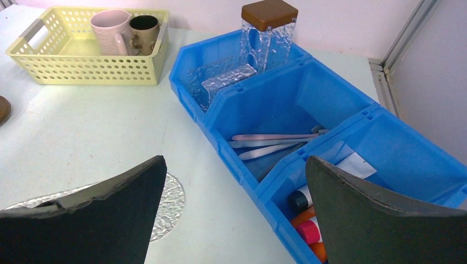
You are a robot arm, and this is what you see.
<question>Along the approach direction, how far is the blue bin near 419,171 past the fingertips? Use mm.</question>
<answer>96</answer>
<question>Is the blue bin near 419,171 leftward or rightward of the gripper?</question>
<answer>right</answer>
